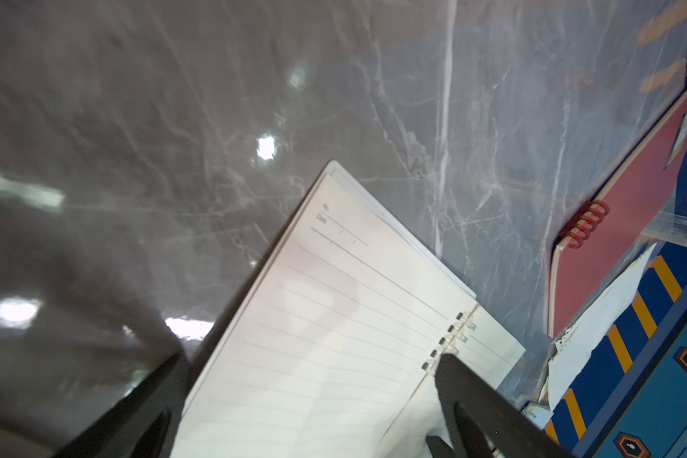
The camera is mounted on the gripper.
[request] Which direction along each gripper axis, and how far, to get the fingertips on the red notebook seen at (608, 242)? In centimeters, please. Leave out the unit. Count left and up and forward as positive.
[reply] [-33.4, -6.5, 19.1]
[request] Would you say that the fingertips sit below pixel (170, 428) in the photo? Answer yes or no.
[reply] no
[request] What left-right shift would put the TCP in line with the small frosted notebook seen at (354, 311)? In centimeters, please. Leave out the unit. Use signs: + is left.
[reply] -2.0
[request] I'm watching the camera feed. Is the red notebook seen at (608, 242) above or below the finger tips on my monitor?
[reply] above
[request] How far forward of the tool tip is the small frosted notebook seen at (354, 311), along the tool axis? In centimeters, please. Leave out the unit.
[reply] 3.5
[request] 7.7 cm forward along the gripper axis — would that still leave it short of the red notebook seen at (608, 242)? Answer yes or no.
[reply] yes
